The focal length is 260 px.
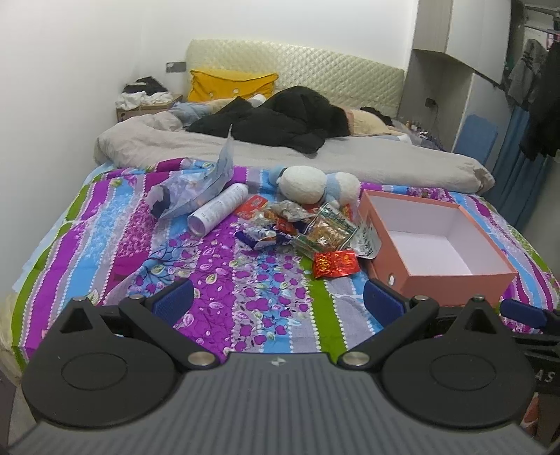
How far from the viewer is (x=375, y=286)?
125 mm

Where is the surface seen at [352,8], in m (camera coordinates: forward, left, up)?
(1.600, -0.612, 1.764)

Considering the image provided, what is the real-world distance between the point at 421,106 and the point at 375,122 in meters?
1.161

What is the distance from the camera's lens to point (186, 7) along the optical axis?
59.21 inches

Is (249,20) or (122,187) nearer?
(122,187)

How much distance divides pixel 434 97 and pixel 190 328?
2.666 m

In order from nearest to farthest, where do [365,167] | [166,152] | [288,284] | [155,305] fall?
[155,305]
[288,284]
[166,152]
[365,167]

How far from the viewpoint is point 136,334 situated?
7.4cm

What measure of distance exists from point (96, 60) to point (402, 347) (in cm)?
183.8

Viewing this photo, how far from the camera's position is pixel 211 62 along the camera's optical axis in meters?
1.741

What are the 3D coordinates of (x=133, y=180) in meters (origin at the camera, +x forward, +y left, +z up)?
(0.713, 0.450, 0.119)

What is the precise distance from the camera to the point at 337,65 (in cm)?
183.8

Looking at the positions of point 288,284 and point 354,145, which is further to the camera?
point 354,145

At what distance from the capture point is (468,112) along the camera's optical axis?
165.7 cm

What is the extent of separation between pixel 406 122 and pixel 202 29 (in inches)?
78.23

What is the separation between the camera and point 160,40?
1.639 m

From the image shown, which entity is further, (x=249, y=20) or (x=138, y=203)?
(x=249, y=20)

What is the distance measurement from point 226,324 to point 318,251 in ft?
0.843

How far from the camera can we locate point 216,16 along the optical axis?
1593 mm

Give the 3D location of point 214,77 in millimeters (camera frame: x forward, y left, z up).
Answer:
(1700, 485, 1048)

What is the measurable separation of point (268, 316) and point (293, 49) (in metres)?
2.012

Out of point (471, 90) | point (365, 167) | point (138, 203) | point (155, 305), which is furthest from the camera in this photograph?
point (471, 90)

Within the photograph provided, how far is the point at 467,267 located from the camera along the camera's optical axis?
0.594 m
